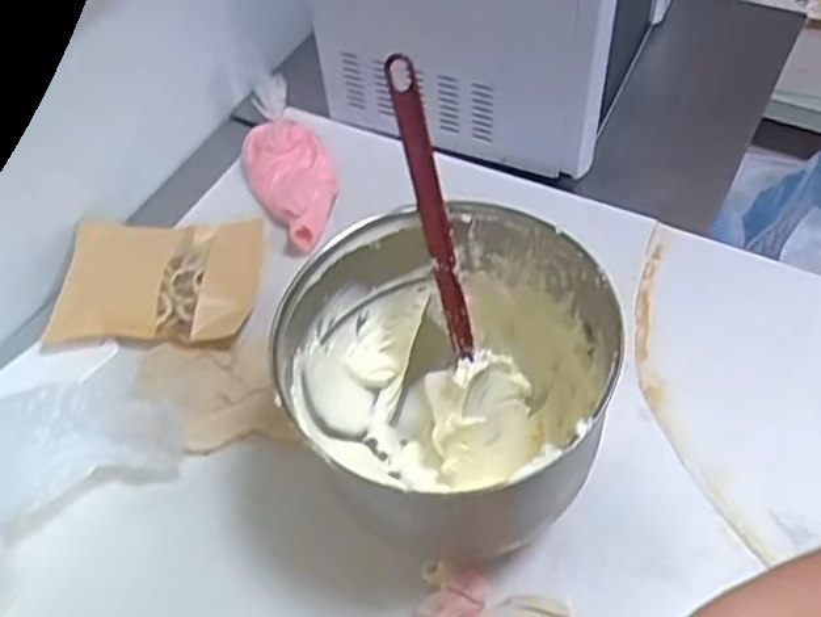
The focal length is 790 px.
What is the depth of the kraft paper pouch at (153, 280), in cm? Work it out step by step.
Edges: (61, 286), (259, 284)
True size ≈ 20.3 cm
Apparent size = √((259 − 61)² + (286 − 284)²) = 198 px
Depth = focal length × true size ÷ apparent size = 790 × 20.3 ÷ 198 = 81.0 cm
